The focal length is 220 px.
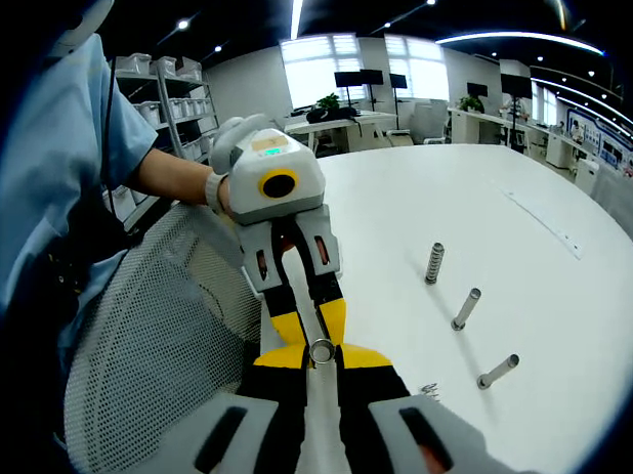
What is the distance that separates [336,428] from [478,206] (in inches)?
18.30

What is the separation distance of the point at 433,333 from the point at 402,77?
4913 mm

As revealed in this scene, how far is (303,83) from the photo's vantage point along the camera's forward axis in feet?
11.629

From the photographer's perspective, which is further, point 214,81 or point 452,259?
point 214,81

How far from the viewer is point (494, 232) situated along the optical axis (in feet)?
0.953

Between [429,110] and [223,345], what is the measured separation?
284.6cm

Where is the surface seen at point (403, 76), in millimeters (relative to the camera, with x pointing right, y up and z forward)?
(1748, 3364, 3294)

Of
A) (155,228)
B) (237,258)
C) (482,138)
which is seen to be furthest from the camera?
(482,138)

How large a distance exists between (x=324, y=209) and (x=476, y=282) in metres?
0.227

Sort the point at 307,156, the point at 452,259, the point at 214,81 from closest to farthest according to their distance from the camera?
1. the point at 307,156
2. the point at 452,259
3. the point at 214,81

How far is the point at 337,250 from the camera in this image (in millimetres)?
178

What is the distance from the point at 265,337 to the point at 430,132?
8.247ft

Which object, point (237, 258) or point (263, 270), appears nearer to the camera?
point (263, 270)

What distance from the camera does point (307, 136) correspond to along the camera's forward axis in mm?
2314

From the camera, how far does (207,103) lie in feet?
8.031

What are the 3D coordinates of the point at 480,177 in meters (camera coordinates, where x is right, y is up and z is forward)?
(0.469, 0.176, 0.471)

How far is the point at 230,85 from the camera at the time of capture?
337.7cm

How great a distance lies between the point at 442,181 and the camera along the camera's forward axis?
1.556 feet

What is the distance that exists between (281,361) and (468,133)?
4.107 m

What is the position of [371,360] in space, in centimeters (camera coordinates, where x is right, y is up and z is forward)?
(2.4, -5.6, 8.3)

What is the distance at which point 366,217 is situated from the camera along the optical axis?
397 millimetres

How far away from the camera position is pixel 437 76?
10.896ft

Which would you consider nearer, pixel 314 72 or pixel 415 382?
pixel 415 382
